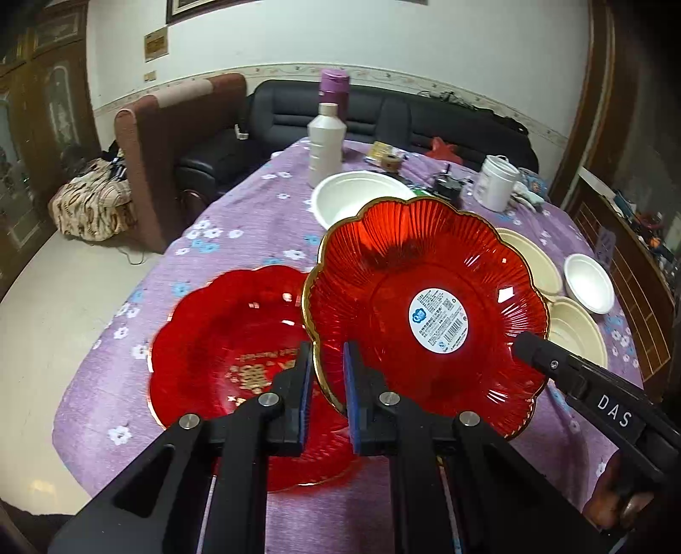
depth from camera for the large white bowl at x=353, y=196
Tell me briefly. Approximately 0.388 meters.
Distance of pixel x=282, y=168 from the lens? Tell me briefly. Depth: 0.509 meters.
I want to know how far pixel x=212, y=312 is from the camera. Tell me briefly. Pixel x=212, y=312 sits about 0.235 meters away.
Would pixel x=473, y=99 be farther from the viewpoint than pixel x=144, y=370? yes
